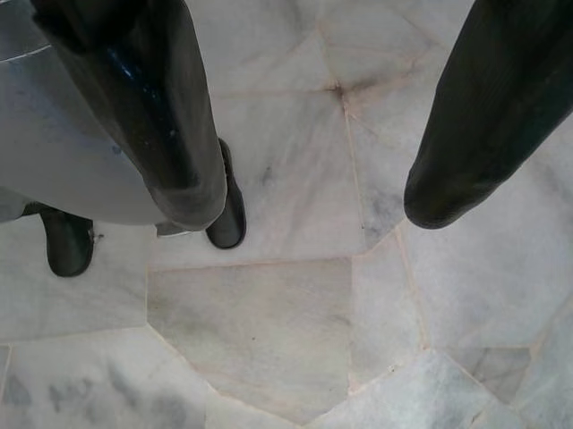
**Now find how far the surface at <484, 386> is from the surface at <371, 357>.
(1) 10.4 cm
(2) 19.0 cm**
2

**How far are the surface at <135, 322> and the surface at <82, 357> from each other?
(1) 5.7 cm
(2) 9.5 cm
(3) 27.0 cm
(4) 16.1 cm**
2

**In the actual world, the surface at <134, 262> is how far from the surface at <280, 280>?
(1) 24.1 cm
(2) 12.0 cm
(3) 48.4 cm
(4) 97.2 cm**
1

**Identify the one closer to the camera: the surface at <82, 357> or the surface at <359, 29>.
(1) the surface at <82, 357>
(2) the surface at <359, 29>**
1

